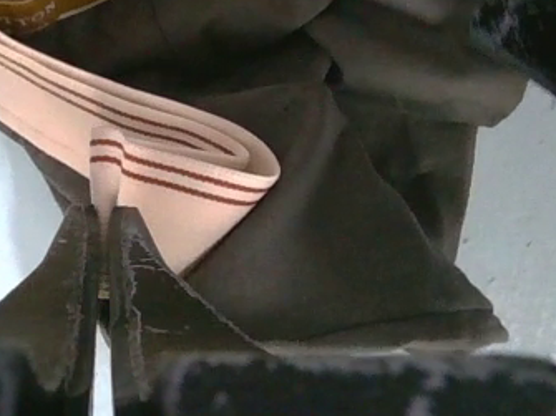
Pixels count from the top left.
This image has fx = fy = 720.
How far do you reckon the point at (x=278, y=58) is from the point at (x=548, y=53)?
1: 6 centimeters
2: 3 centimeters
1

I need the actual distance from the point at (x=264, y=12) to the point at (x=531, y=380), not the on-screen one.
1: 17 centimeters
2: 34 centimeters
1

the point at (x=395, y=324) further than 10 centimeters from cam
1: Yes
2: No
1

